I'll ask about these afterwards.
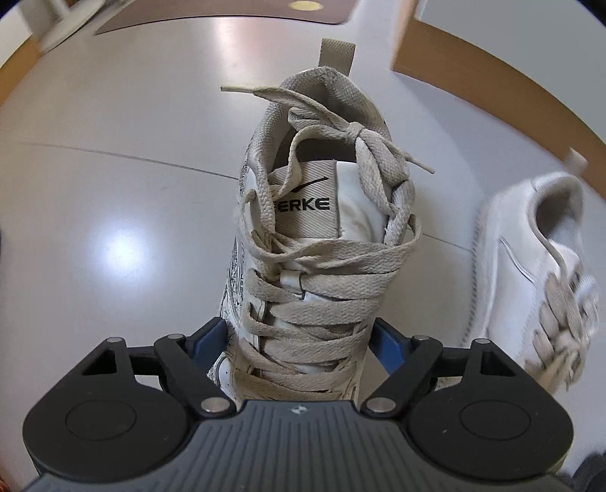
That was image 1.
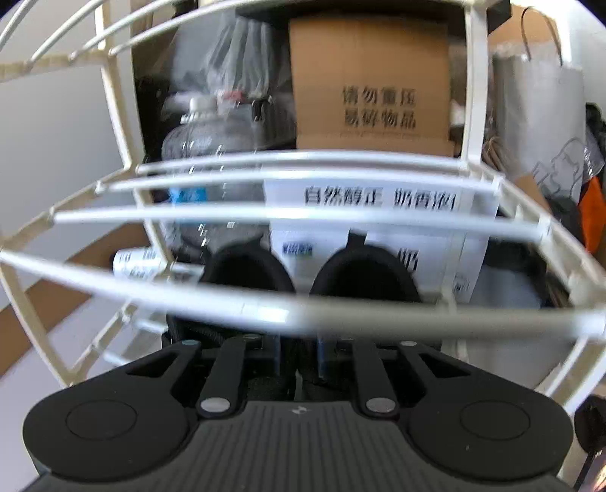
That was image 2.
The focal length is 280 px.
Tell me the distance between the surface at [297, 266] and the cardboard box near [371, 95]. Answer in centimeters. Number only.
31.2
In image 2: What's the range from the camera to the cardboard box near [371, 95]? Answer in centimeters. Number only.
40.4
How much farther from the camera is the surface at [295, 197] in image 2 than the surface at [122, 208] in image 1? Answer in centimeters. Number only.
8.7
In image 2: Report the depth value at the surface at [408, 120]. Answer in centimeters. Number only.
41.2
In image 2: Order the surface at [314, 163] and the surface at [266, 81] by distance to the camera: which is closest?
surface at [314, 163]
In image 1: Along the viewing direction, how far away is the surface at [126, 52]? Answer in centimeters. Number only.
31.4
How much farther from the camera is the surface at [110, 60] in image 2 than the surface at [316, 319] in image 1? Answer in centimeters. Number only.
11.2
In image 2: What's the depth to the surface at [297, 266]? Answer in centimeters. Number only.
37.5
